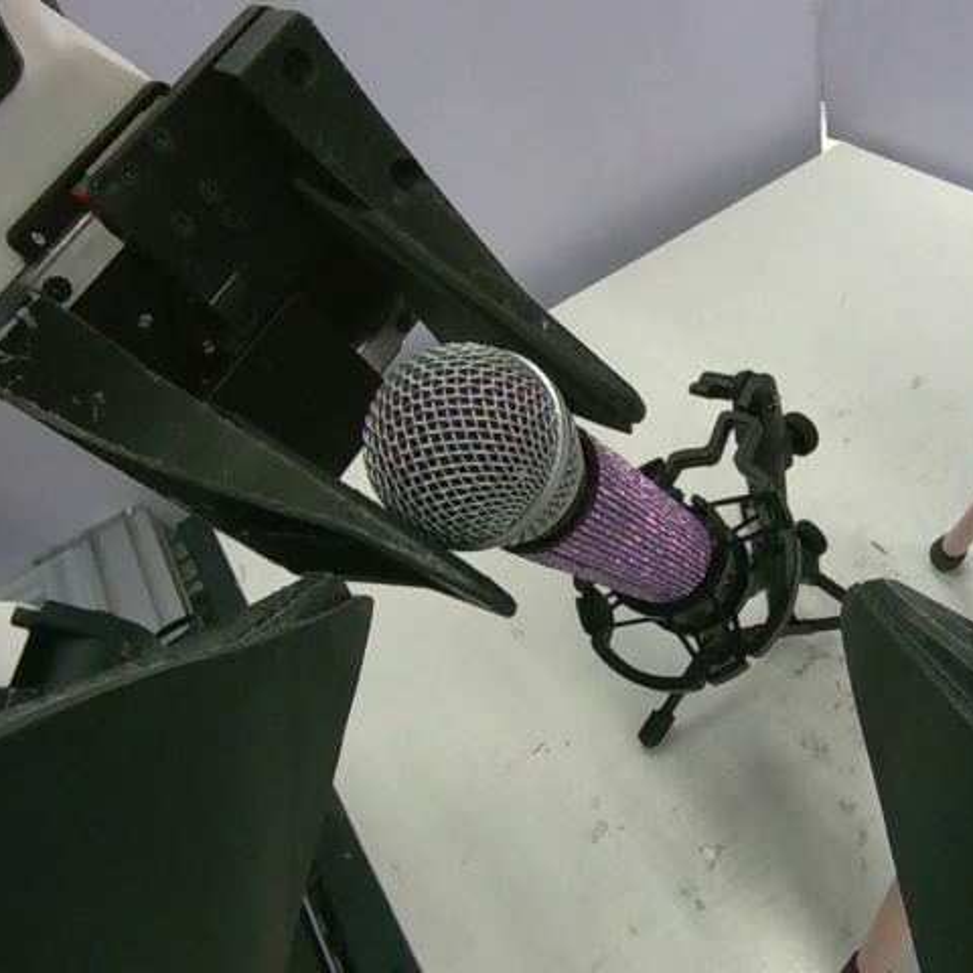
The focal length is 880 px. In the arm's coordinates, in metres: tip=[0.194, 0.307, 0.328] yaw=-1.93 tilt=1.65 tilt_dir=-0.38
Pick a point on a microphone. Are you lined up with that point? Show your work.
Microphone: pixel (576, 497)
Spot straight below the gripper: below the picture
Offset right in the picture ≈ -0.016 m
Offset up in the picture ≈ 0.066 m
Picture right, in the arm's axes = (cos(yaw), sin(yaw)) = (cos(-1.93), sin(-1.93)) = (-0.352, -0.936)
Picture up, in the arm's axes = (-sin(yaw), cos(yaw)) = (0.936, -0.352)
Move = offset right * picture right + offset up * picture up = -0.016 * (-0.352, -0.936) + 0.066 * (0.936, -0.352) = (0.067, -0.008) m
Target = tip + move = (0.194, 0.307) + (0.067, -0.008) = (0.261, 0.299) m
Distance to move = sqrt(0.067^2 + (-0.008)^2) = 0.067 m
Lined up (within 0.02 m)? 0.067 >= 0.02, so no
